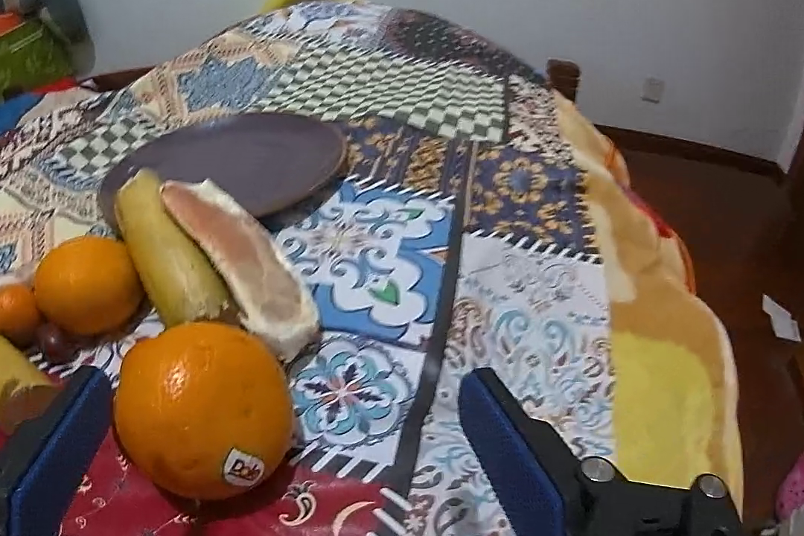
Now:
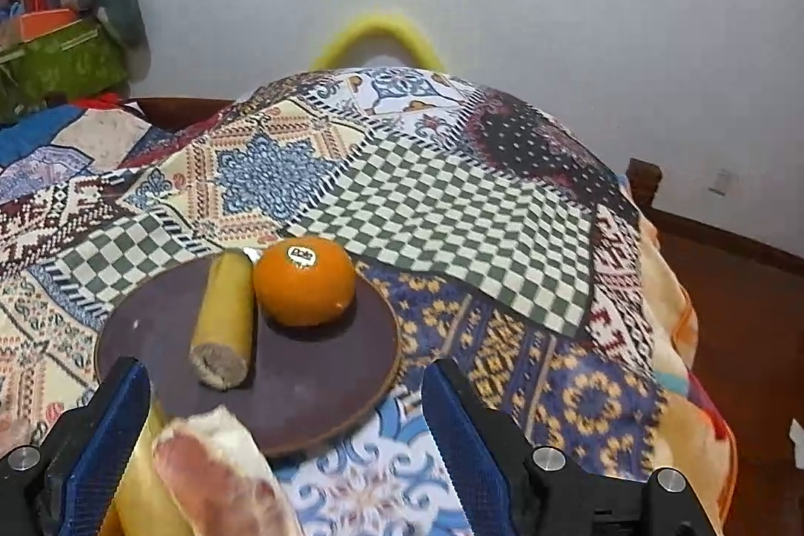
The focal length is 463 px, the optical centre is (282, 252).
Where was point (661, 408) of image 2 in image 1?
[583, 176]
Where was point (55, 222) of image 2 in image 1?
[46, 138]
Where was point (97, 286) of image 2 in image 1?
[90, 169]
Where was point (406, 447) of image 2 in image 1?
[364, 205]
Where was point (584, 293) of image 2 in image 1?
[500, 120]
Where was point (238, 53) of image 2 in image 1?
[177, 33]
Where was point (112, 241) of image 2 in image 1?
[99, 136]
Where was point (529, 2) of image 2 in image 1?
out of view
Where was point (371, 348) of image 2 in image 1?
[323, 155]
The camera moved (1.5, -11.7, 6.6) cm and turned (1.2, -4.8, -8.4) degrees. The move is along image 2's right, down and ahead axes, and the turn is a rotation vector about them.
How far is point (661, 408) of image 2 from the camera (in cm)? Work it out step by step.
Match in image 1: (583, 176)
Lens distortion: too large to triangulate
Depth by eye ≈ 20.8 cm
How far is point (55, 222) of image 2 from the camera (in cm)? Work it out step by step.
Match in image 1: (46, 138)
Lens distortion: too large to triangulate
Depth by eye ≈ 39.0 cm
